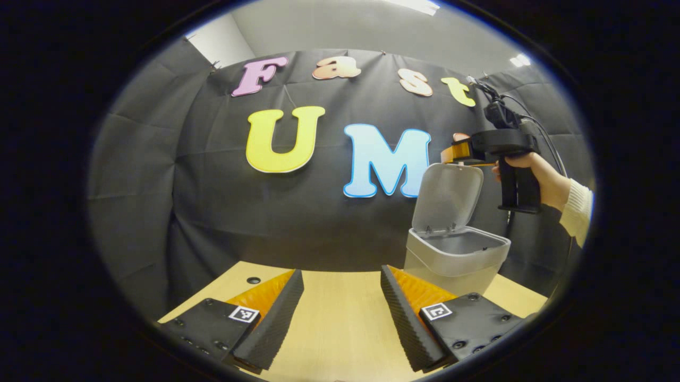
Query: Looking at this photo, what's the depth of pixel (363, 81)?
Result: It's about 642 mm away.
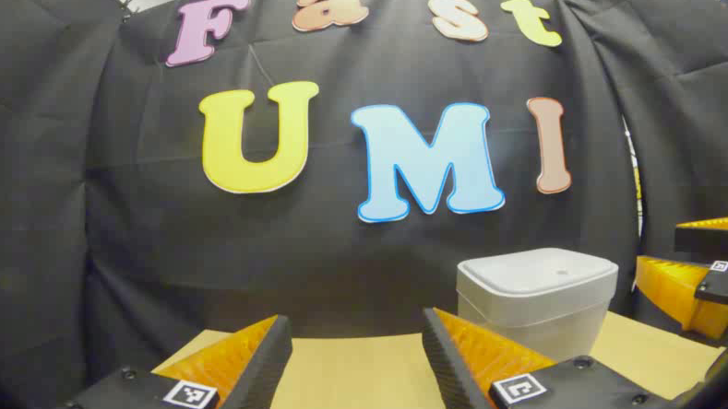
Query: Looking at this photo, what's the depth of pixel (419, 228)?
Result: It's about 634 mm away.
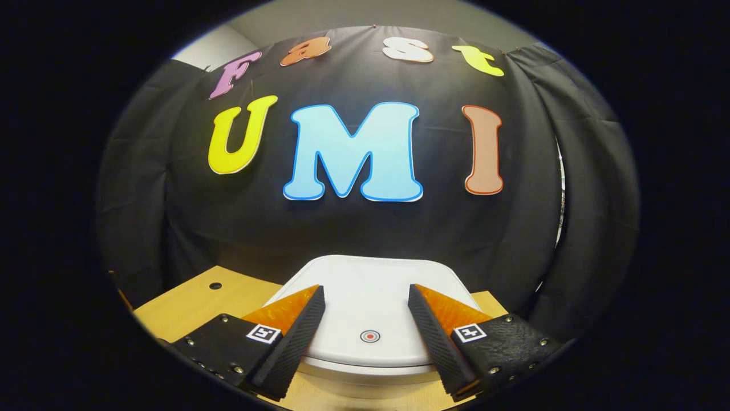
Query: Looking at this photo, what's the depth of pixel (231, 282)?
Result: It's about 522 mm away.
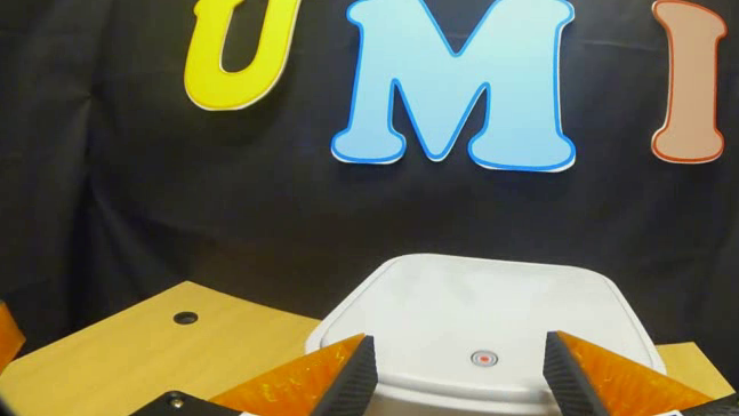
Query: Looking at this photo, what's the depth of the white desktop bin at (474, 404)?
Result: It's about 149 mm away.
